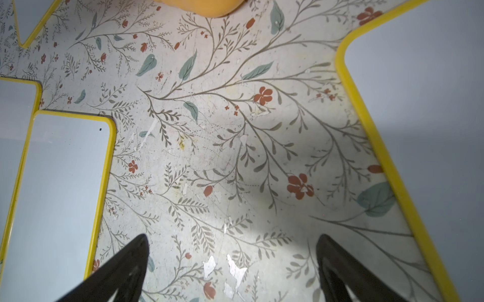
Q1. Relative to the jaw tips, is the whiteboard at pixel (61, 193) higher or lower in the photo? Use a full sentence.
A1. The whiteboard at pixel (61, 193) is higher in the photo.

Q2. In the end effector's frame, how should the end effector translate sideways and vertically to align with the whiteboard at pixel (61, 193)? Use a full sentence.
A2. The in-plane displacement from the gripper axis to the whiteboard at pixel (61, 193) amounts to 0.249 meters to the left and 0.075 meters down.

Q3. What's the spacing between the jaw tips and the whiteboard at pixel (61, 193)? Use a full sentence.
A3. The gap between the jaw tips and the whiteboard at pixel (61, 193) is about 0.289 meters.

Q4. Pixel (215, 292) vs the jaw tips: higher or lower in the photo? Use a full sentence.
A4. In the photo, pixel (215, 292) appears lower than the jaw tips.

